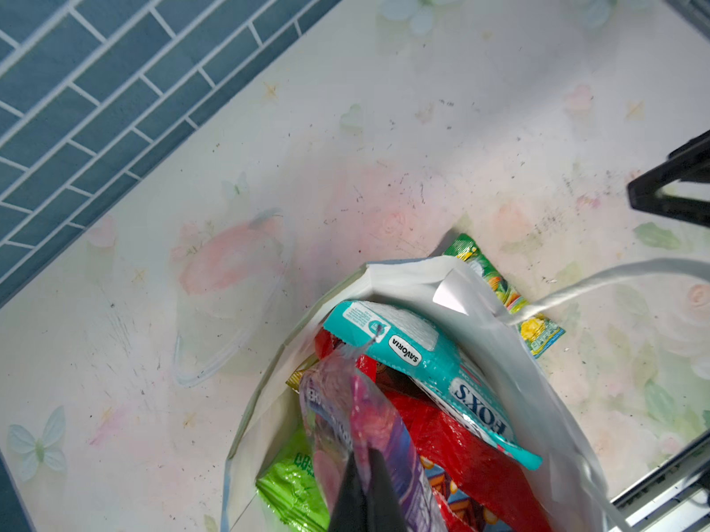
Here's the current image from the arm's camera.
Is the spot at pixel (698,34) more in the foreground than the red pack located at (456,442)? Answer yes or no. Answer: No.
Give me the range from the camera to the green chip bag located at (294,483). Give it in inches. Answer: 7.5 inches.
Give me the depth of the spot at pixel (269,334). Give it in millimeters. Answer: 417 millimeters.
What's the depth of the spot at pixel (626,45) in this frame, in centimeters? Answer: 39.9 centimeters.
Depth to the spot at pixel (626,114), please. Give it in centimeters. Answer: 38.4 centimeters.
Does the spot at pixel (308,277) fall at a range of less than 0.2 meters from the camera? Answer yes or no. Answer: No.
